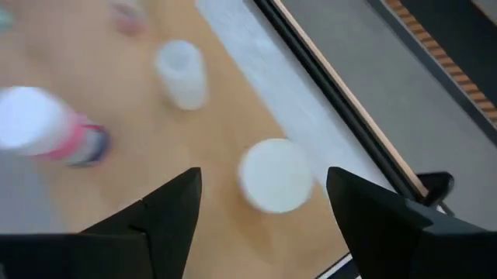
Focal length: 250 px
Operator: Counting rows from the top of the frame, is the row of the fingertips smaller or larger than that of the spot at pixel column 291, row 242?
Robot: smaller
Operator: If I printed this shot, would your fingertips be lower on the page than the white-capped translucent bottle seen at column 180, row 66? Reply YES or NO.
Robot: YES
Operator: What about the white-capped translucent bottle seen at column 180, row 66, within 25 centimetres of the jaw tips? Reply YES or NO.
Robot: YES
